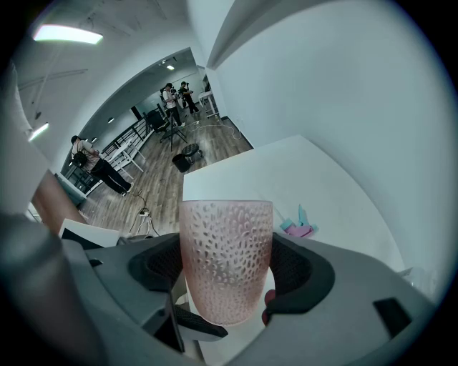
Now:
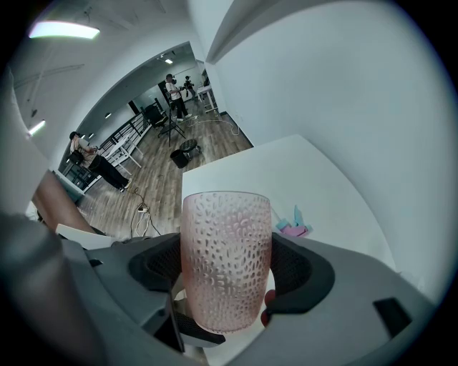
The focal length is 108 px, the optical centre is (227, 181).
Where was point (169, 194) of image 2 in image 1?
[170, 198]
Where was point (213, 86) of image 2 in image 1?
[214, 91]
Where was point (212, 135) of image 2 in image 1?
[213, 139]
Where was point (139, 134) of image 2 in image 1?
[141, 138]
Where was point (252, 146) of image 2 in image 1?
[252, 147]
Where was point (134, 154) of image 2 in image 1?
[137, 158]
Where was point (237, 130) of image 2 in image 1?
[238, 134]
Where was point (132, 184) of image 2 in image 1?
[134, 188]
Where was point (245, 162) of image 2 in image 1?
[246, 163]
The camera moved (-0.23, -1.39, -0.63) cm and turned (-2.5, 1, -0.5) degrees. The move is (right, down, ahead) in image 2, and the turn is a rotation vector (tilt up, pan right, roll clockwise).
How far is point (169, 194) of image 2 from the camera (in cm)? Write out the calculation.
Match in image 1: (170, 198)
Lens distortion: small
With the camera's turn undone = (170, 198) rotated by (2.5, -1, 0.5) degrees = (168, 193)
Shift in x = 168 - 169 = -1 px, too small to triangulate
Depth ≈ 152.9 cm
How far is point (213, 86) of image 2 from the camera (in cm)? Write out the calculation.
Match in image 1: (214, 91)
Lens distortion: too large to triangulate
Depth ≈ 233.1 cm
